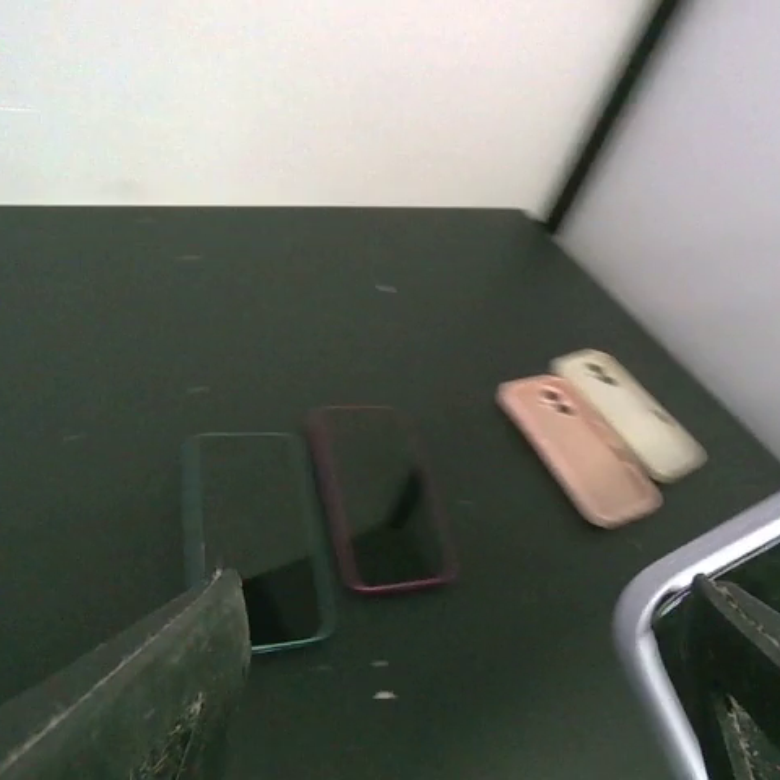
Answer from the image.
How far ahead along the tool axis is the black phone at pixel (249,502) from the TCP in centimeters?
Around 25.2 centimeters to go.
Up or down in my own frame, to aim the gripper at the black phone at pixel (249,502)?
It's down in the gripper's frame.
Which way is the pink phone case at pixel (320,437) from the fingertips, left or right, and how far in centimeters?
Should be 10.5 centimeters left.
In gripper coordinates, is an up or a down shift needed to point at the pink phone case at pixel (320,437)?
Go down.
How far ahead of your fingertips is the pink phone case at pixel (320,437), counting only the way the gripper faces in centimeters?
Approximately 31.9 centimeters.
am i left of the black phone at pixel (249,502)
no
